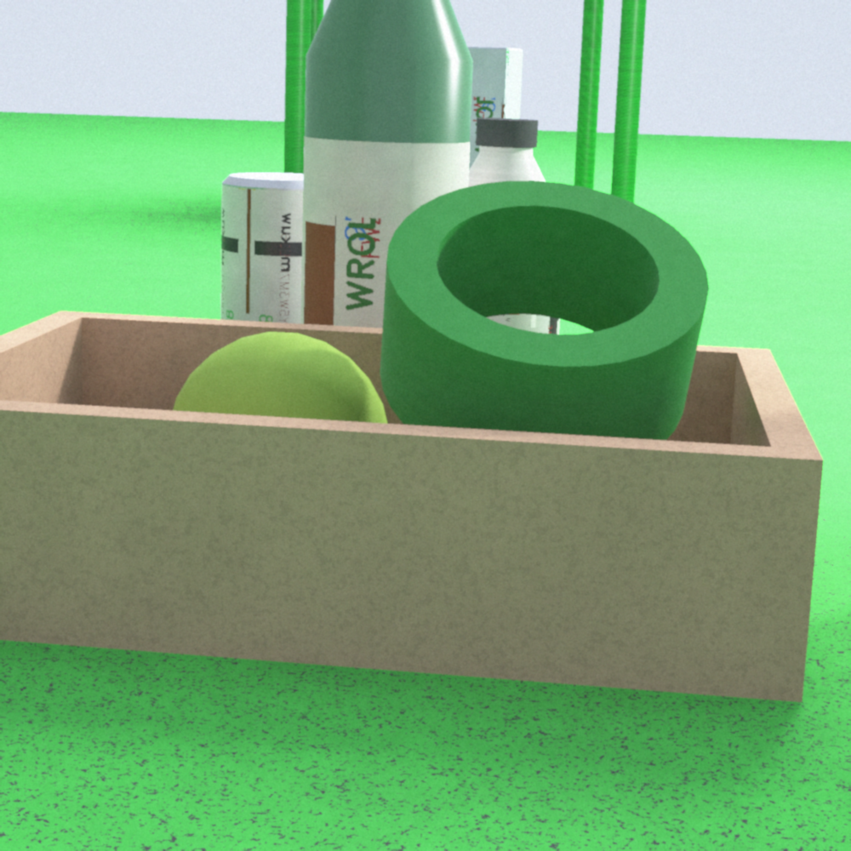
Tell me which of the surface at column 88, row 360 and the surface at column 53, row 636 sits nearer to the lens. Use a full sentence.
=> In the depth comparison of the surface at column 88, row 360 and the surface at column 53, row 636, the closer one is the surface at column 53, row 636.
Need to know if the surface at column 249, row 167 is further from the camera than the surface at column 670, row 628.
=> yes
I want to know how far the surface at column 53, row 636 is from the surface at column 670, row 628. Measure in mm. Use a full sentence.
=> In the real scene, the surface at column 53, row 636 and the surface at column 670, row 628 are separated by 194 mm, point to point.
